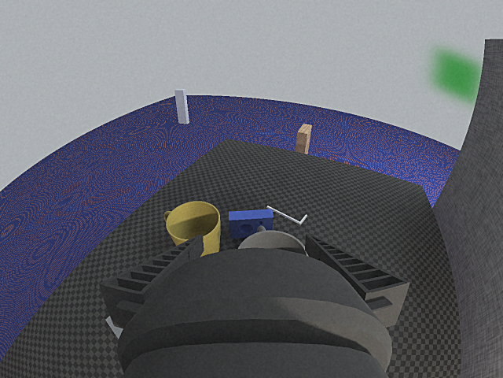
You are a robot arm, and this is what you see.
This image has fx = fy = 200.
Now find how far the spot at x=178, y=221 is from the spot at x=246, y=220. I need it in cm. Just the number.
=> 12
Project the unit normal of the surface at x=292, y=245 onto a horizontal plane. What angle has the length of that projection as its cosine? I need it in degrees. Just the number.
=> 0
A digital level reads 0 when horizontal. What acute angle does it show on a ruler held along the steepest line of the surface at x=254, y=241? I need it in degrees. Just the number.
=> 89
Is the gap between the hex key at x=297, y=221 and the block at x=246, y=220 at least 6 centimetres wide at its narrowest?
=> No.
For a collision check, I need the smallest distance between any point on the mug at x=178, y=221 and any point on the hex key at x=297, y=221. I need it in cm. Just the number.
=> 13
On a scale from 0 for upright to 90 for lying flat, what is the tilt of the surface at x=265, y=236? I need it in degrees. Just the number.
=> 1
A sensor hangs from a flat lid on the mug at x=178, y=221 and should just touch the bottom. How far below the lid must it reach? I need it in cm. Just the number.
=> 7
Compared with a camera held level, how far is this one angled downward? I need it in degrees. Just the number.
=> 37
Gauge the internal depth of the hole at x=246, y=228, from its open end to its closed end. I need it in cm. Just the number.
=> 2
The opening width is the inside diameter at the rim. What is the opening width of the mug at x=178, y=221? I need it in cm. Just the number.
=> 9
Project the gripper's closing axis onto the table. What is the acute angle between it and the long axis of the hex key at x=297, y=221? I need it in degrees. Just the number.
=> 38
